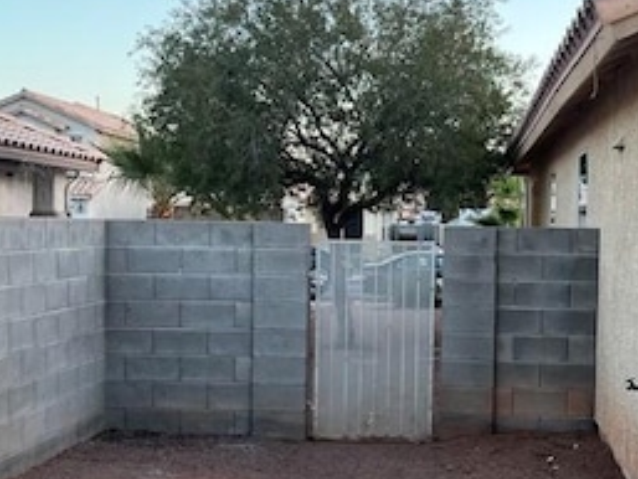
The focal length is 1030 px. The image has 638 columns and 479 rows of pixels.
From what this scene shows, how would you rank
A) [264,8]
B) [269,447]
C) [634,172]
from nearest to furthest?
[634,172], [269,447], [264,8]

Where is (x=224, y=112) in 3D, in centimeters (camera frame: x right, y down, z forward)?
(-170, -233, 1965)

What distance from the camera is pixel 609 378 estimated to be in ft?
28.8

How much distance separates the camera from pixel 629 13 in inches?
212

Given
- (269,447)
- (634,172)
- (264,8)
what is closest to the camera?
(634,172)

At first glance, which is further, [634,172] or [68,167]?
[68,167]

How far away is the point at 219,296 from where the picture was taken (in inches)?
386

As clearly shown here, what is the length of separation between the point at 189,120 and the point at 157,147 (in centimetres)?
153

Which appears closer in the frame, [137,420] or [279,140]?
[137,420]

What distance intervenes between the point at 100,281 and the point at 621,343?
478 cm

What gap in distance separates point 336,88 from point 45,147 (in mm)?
5479

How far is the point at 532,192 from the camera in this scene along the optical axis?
24163 mm

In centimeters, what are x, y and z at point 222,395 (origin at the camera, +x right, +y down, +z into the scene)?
(-89, 147, 985)

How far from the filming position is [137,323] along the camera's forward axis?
996cm

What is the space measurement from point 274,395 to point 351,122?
10.9 meters

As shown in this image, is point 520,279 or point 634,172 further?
point 520,279

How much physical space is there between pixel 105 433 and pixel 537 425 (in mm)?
4072

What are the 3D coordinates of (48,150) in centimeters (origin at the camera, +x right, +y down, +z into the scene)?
(-495, -163, 2013)

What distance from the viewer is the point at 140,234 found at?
392 inches

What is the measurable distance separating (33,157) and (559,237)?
12209 mm

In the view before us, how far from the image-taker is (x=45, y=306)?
344 inches

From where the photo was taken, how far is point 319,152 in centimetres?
2060

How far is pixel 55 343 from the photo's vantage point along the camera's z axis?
29.3 feet
